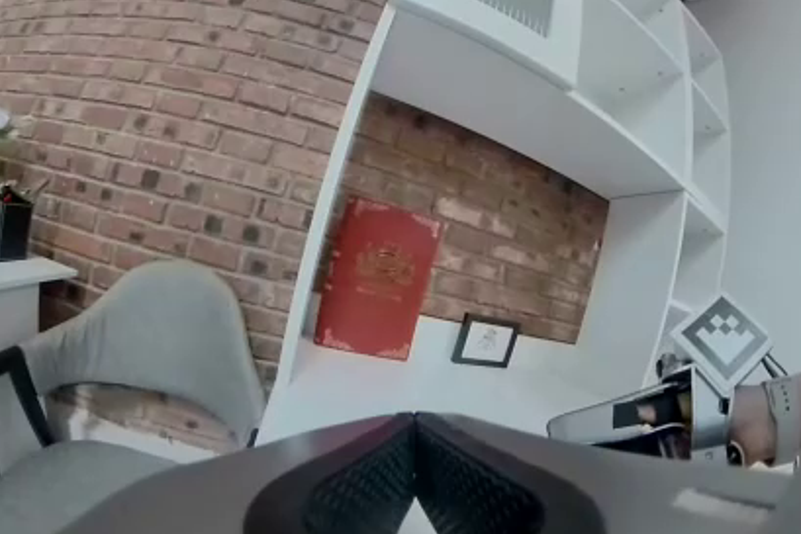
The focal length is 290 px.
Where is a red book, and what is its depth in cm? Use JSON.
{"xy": [386, 245], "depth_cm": 52.2}
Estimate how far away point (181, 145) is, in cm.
50.4
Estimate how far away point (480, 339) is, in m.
0.640
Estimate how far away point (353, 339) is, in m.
0.516
